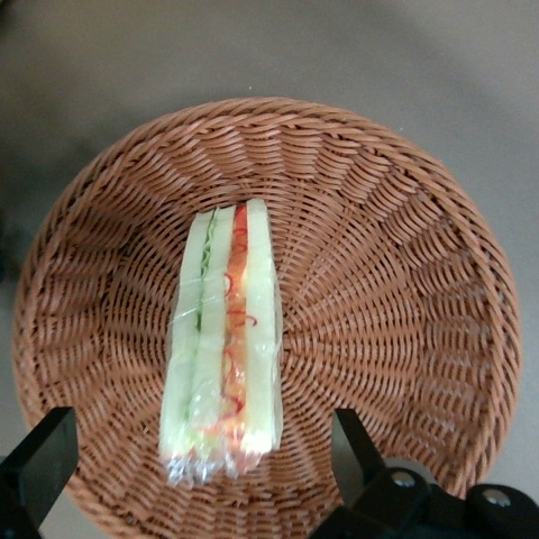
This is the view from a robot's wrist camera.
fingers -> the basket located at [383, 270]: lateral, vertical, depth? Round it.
10 centimeters to the right, then 4 centimeters up, then 12 centimeters forward
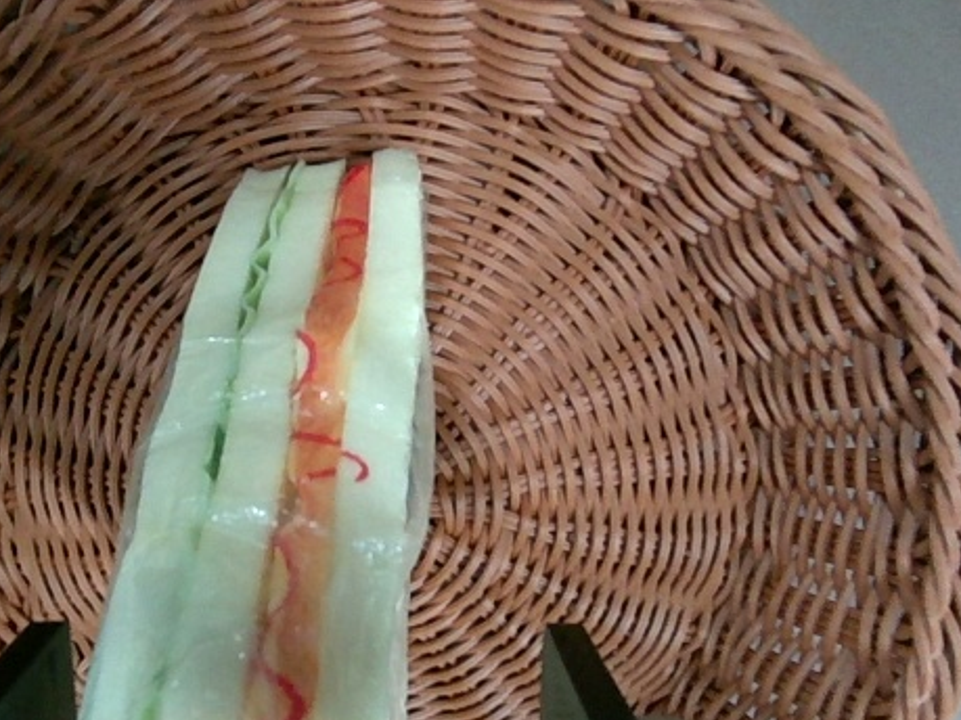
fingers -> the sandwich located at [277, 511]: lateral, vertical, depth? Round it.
0 centimeters to the left, then 3 centimeters up, then 2 centimeters back
